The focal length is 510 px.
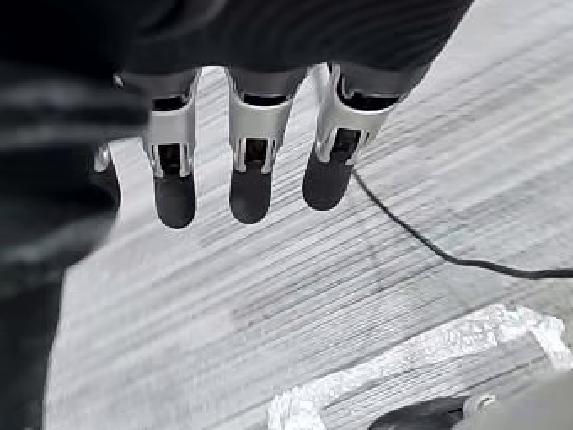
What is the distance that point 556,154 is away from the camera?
616 millimetres

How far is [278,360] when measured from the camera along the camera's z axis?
589 mm

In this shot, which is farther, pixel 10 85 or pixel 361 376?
pixel 361 376

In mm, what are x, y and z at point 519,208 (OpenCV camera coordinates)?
(254, -5, 604)

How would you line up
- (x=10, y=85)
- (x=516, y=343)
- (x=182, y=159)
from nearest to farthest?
(x=10, y=85)
(x=182, y=159)
(x=516, y=343)

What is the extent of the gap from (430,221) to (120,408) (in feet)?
1.43

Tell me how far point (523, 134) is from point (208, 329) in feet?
1.41

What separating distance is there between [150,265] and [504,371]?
1.387ft

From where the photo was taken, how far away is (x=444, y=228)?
606mm

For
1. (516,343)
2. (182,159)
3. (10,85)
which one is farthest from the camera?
(516,343)

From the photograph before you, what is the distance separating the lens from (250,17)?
70 mm

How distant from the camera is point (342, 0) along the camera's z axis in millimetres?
71

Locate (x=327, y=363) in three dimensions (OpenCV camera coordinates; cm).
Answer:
(4.6, 17.0, 58.2)

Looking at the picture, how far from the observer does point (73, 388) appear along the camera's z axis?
616 mm

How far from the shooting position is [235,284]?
62.1 cm

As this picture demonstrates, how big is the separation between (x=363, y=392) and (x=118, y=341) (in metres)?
0.30

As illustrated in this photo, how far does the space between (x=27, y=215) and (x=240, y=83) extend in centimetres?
7.9

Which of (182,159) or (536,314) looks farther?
(536,314)

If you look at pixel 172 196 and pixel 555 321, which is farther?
pixel 555 321

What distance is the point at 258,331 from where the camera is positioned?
60.1 centimetres

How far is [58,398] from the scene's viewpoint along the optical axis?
0.62 meters

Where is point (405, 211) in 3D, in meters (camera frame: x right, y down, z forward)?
(0.135, -0.002, 0.617)

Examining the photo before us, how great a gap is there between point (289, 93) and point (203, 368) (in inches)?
20.64
